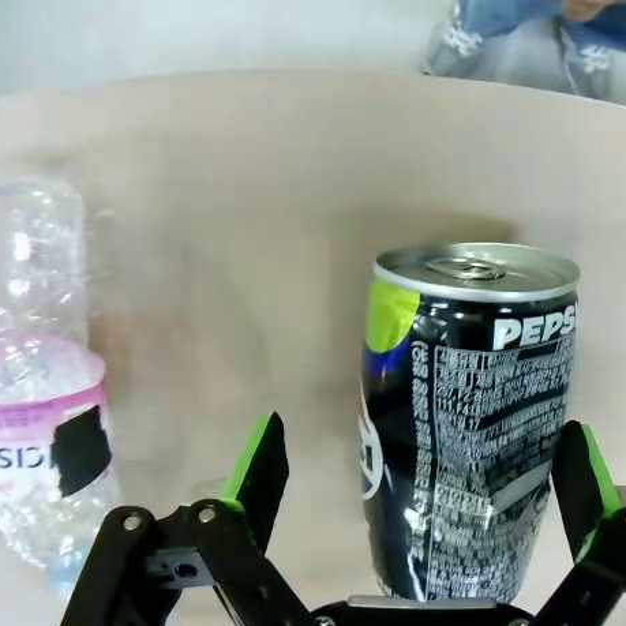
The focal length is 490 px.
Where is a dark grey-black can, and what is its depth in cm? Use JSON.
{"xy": [472, 415], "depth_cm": 10.9}
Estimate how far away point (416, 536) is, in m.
0.122
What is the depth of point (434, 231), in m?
0.141
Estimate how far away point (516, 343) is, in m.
0.105
